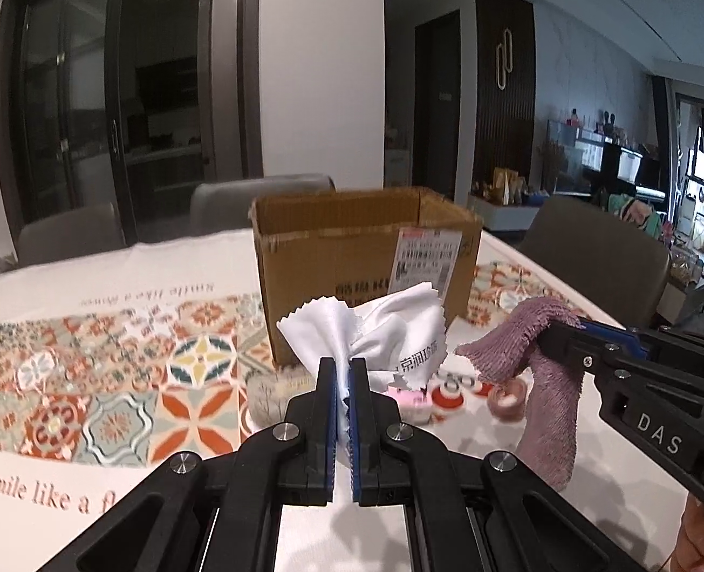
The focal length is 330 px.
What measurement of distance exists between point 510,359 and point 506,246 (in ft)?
1.788

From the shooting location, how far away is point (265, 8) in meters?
1.045

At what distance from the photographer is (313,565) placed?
0.546 feet

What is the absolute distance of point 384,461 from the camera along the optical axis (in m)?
0.075

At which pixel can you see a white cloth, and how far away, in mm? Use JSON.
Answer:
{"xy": [383, 335], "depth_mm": 146}

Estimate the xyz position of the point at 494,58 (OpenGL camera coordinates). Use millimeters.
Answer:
(1174, 1837, -2048)

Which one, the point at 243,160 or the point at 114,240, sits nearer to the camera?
the point at 114,240

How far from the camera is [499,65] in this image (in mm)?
2048

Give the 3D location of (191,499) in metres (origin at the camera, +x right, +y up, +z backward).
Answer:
(-0.035, -0.048, -0.056)

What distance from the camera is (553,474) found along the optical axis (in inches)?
5.24

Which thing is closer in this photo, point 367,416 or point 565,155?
point 367,416

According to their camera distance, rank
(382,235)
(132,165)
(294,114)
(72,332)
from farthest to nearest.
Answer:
(132,165) > (294,114) > (72,332) > (382,235)

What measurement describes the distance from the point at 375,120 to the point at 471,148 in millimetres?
1402

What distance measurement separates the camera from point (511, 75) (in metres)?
2.139

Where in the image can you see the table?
(49, 510)

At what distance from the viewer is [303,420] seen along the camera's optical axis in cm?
9.2

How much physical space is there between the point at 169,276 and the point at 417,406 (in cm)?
48.9

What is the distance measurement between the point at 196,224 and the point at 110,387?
51.8 centimetres

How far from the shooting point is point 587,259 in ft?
1.723
